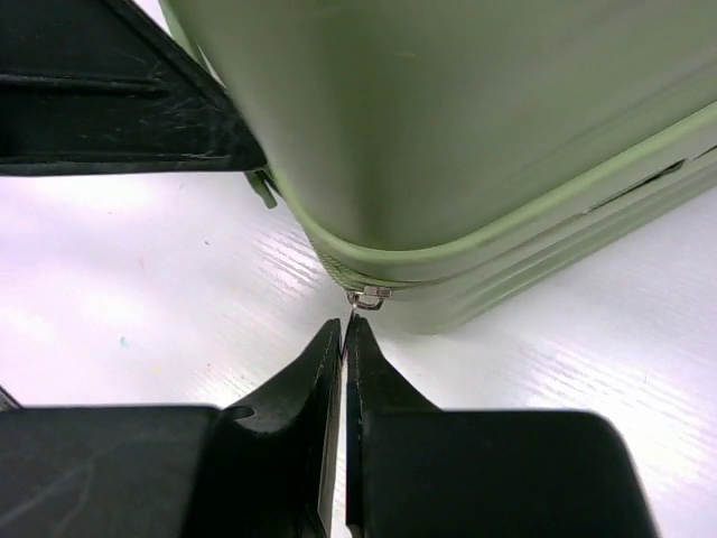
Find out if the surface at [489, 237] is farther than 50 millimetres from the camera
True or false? true
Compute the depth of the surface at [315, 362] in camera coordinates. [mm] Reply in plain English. The surface at [315, 362] sits 105 millimetres from the camera.
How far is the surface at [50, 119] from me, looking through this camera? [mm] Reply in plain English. In this image, the depth of the surface at [50, 119] is roughly 110 millimetres.
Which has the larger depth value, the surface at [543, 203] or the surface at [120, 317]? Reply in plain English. Comparing how far the surface at [543, 203] and the surface at [120, 317] are from the camera, the farther is the surface at [120, 317].
